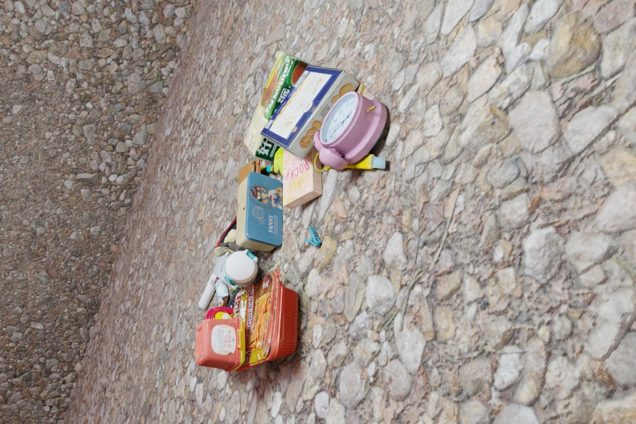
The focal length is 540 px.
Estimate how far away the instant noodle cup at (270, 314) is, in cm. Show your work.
Opposite edges: (268, 274), (272, 361)
Actual span parallel to the image plane ~ 16.2 cm
Apparent span = sqrt((272 - 268)**2 + (361 - 274)**2) = 87 px
Depth = focal length * actual span / apparent span = 540 * 16.2 / 87 = 100.6 cm
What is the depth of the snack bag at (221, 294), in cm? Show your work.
Opposite edges: (219, 278), (219, 305)
Actual span parallel to the image plane ~ 6.9 cm
Apparent span = 305 - 278 = 27 px
Depth = focal length * actual span / apparent span = 540 * 6.9 / 27 = 138.0 cm
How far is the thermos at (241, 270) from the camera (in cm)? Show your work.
Opposite edges: (241, 250), (241, 286)
Actual span parallel to the image plane ~ 7.2 cm
Apparent span = 286 - 250 = 36 px
Depth = focal length * actual span / apparent span = 540 * 7.2 / 36 = 108.0 cm
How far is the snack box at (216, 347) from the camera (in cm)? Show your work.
Opposite edges: (225, 319), (225, 371)
Actual span parallel to the image plane ~ 9.5 cm
Apparent span = 371 - 319 = 52 px
Depth = focal length * actual span / apparent span = 540 * 9.5 / 52 = 98.7 cm
